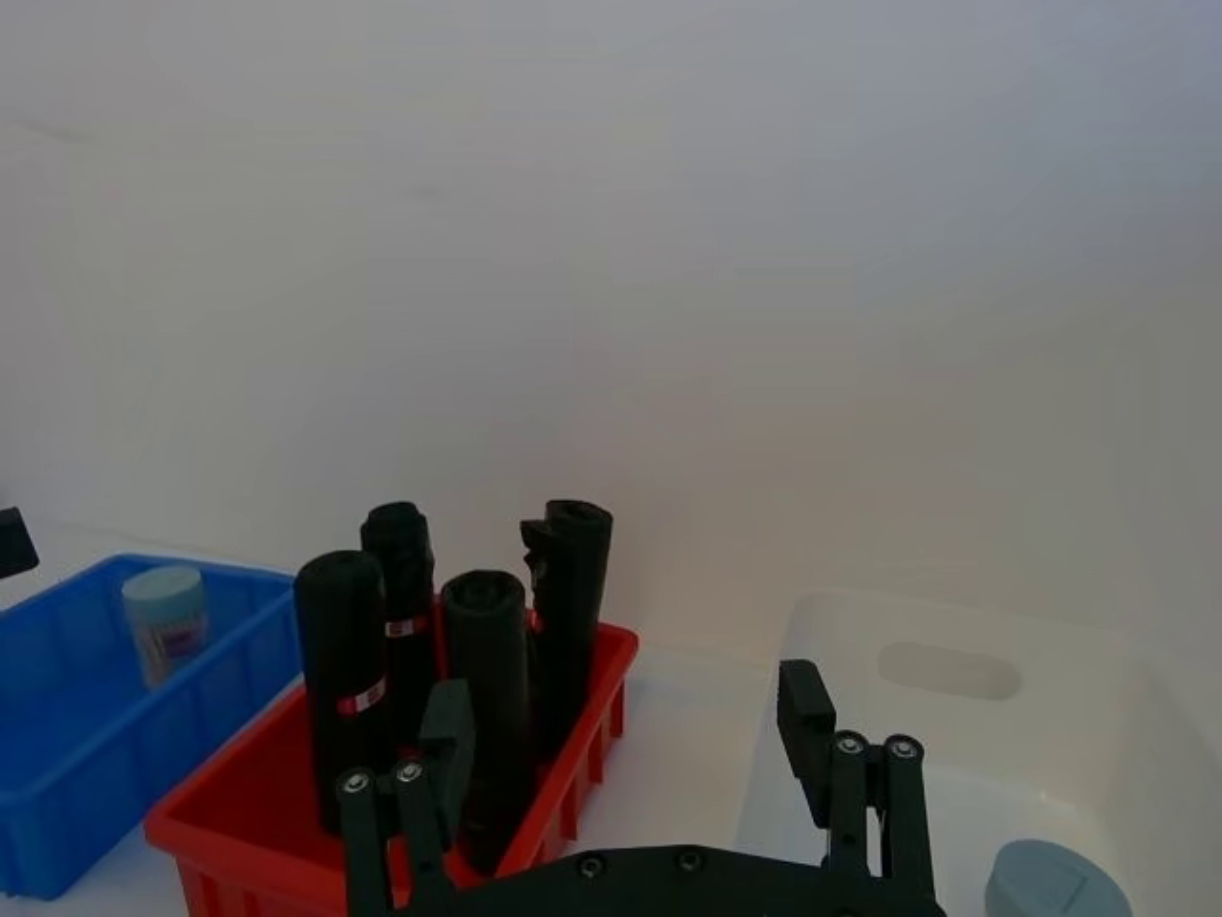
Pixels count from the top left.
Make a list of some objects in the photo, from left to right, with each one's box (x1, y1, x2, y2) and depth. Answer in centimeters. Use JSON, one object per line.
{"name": "blue plastic bin", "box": [0, 556, 300, 900], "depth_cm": 39.9}
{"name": "jar with blue lid", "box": [122, 565, 208, 690], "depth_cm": 51.7}
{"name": "red plastic basket", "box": [145, 625, 638, 917], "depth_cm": 39.6}
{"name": "black cylindrical tube", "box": [294, 550, 397, 833], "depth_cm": 37.4}
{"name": "black cylindrical tube", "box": [361, 502, 437, 745], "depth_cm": 45.1}
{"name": "black cylindrical tube", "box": [441, 571, 535, 875], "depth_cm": 35.3}
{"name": "black cylindrical tube", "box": [521, 501, 613, 757], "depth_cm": 44.5}
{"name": "white plastic bin", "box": [737, 592, 1222, 917], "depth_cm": 45.6}

